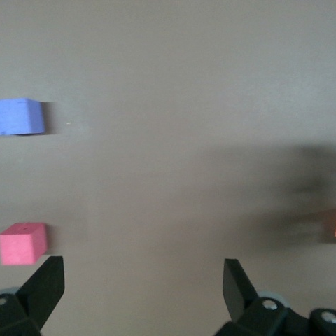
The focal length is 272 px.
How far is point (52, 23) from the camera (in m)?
0.484
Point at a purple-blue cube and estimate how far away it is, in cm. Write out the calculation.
Position in the image: (17, 117)
Endpoints: (16, 99), (18, 134)
Apparent size = sqrt((18 - 16)^2 + (134 - 99)^2) = 35 px
True size ≈ 5.8 cm
Depth = focal length * true size / apparent size = 272 * 5.8 / 35 = 45.1 cm
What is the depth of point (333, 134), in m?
0.532
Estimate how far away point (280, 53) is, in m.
0.504
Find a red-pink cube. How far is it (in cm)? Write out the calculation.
Position in the image: (22, 243)
Endpoints: (22, 223), (22, 265)
Apparent size = 265 - 223 = 42 px
True size ≈ 8.1 cm
Depth = focal length * true size / apparent size = 272 * 8.1 / 42 = 52.5 cm
